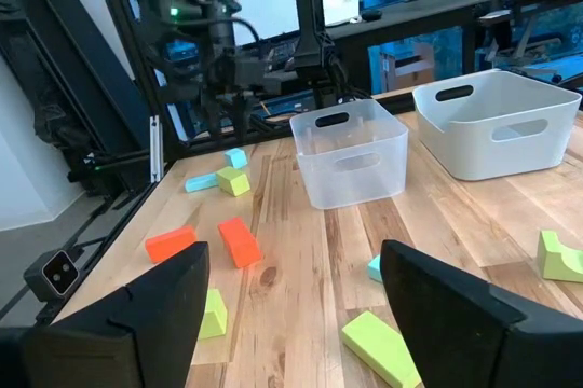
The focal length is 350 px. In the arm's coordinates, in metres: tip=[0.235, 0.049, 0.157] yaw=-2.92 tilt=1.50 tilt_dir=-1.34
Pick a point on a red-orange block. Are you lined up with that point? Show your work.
Red-orange block: pixel (168, 243)
Where the gripper would land if it went straight down: below the picture
Offset right in the picture ≈ -0.170 m
Offset up in the picture ≈ 0.281 m
Picture right, in the arm's axes = (cos(yaw), sin(yaw)) = (cos(-2.92), sin(-2.92)) = (-0.976, -0.220)
Picture up, in the arm's axes = (-sin(yaw), cos(yaw)) = (0.220, -0.976)
Move = offset right × picture right + offset up × picture up = -0.170 × (-0.976, -0.220) + 0.281 × (0.220, -0.976) = (0.228, -0.237) m
New position = tip + move = (0.235, 0.049) + (0.228, -0.237) = (0.463, -0.188) m
Distance to move = √(0.228² + (-0.237)²) = 0.329 m
Lined up (within 0.02 m)? 0.329 ≥ 0.02, so no
